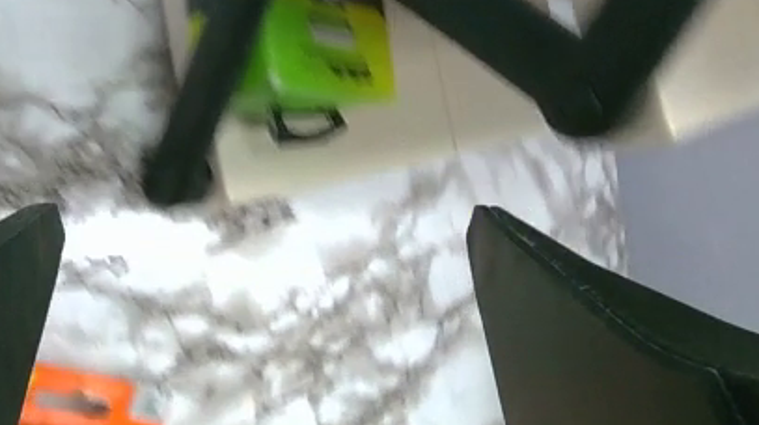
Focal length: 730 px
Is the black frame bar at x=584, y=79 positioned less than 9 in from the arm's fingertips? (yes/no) yes
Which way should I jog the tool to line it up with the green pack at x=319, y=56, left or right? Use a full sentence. In this image, the green pack at x=319, y=56 sits on the gripper's right.
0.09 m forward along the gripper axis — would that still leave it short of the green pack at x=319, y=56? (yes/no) yes
